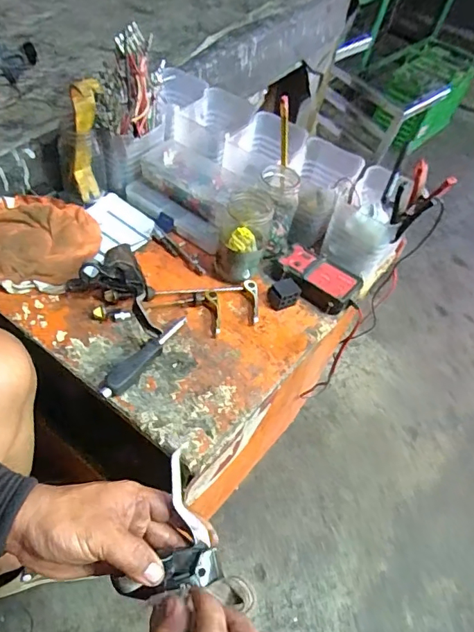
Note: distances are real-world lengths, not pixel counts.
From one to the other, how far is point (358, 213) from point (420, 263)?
87.1 centimetres

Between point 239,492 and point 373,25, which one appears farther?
point 373,25

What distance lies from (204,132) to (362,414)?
711 mm

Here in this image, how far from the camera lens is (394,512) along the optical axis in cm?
100.2

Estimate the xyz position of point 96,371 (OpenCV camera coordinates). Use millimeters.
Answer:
(-162, 65, 544)

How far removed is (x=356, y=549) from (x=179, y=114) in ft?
2.72

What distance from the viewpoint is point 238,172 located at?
729 mm

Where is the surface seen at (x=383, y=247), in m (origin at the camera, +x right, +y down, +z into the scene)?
(0.182, -0.080, 0.681)

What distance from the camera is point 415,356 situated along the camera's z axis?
1311 mm

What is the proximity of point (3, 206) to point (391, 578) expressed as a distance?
91.8 centimetres

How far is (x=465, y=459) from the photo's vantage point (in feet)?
3.73

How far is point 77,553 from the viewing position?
0.33 metres

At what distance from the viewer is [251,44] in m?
1.00

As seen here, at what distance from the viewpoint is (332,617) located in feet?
2.73

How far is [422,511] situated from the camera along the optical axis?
40.31 inches

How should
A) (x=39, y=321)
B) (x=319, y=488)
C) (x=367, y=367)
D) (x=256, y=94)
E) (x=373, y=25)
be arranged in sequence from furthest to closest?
(x=373, y=25) > (x=367, y=367) > (x=256, y=94) > (x=319, y=488) > (x=39, y=321)

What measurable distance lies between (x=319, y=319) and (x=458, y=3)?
195.8 cm

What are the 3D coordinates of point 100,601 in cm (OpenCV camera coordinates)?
(-23.9, 50.4, 77.3)

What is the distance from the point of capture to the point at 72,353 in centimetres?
55.5

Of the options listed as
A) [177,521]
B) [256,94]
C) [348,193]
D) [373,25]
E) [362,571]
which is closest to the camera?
[177,521]

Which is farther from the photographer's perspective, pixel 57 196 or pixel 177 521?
pixel 57 196

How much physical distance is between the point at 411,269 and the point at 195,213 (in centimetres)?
89.5

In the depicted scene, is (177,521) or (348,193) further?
(348,193)
